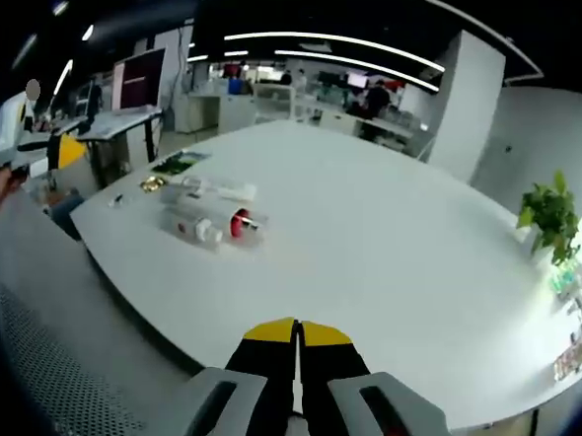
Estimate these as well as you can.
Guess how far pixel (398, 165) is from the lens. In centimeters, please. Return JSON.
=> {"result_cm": 79.5}
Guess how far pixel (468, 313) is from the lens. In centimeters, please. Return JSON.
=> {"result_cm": 23.2}
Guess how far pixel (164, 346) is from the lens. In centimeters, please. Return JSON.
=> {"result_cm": 16.8}
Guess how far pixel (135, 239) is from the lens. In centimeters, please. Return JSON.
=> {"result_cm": 27.9}
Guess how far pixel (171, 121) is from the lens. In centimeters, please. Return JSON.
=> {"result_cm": 321.6}
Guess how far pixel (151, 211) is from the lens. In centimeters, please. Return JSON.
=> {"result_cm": 34.1}
